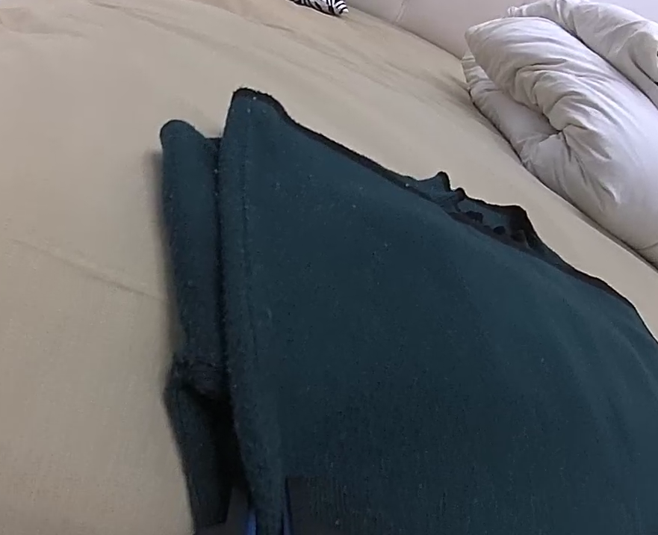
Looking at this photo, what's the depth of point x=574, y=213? Around 61.9 cm.
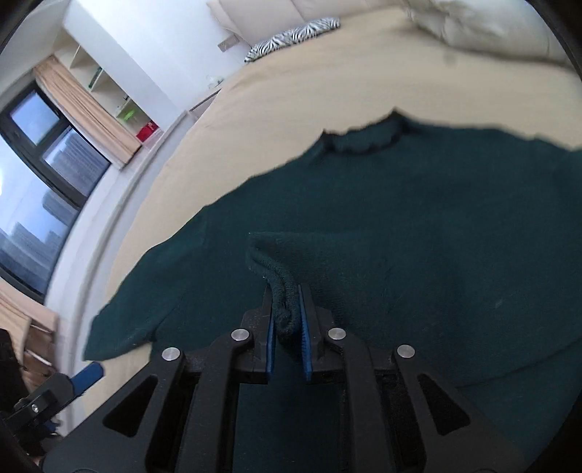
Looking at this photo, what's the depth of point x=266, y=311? Around 10.0 cm.
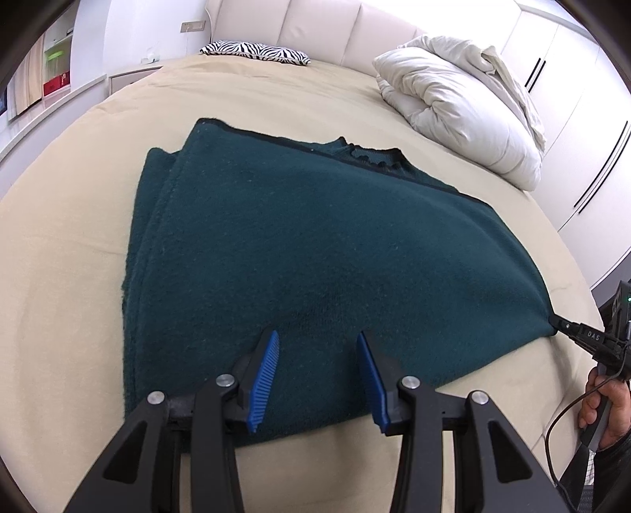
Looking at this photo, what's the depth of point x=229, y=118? Around 25.4 cm.
